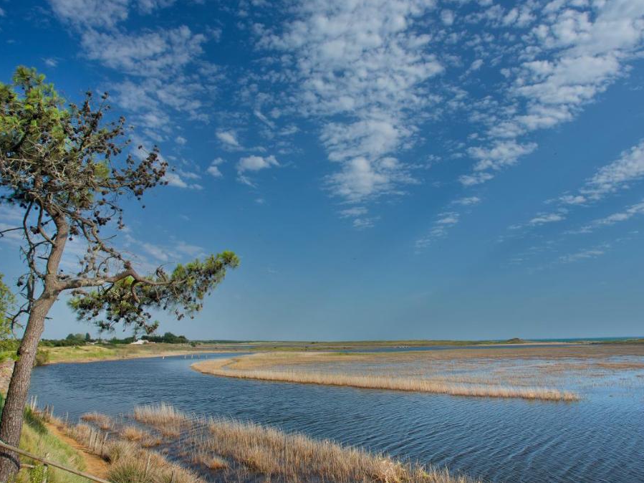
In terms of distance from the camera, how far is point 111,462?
18.1 meters

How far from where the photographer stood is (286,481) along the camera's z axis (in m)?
16.6

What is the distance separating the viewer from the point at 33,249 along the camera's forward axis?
1405cm

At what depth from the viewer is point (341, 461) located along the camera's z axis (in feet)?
57.1

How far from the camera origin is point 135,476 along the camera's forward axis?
50.6 ft

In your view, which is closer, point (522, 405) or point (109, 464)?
point (109, 464)

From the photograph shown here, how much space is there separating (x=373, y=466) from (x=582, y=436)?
1279cm

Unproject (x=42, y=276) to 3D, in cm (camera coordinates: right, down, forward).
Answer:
(-837, 105, 1354)

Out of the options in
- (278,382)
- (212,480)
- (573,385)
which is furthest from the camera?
(278,382)

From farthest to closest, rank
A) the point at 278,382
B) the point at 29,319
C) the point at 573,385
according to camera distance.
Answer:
the point at 278,382
the point at 573,385
the point at 29,319

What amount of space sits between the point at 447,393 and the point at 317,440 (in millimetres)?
19414

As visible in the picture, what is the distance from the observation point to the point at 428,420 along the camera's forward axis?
26792 mm

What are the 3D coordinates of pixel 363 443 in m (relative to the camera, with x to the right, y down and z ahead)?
(2.31, 10.53, 21.80)

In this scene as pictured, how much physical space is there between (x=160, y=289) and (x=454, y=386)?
32623 millimetres

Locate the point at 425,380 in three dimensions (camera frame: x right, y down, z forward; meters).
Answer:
(11.50, 15.11, 44.63)

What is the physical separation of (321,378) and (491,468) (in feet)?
116

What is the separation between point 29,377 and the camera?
12.9 meters

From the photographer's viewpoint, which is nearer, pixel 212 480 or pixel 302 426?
pixel 212 480

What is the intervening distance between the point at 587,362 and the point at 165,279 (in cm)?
7761

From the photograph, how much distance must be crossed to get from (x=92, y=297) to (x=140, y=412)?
56.6 ft

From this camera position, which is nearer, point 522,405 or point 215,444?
point 215,444

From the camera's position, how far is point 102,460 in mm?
19206

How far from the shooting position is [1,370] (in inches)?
885
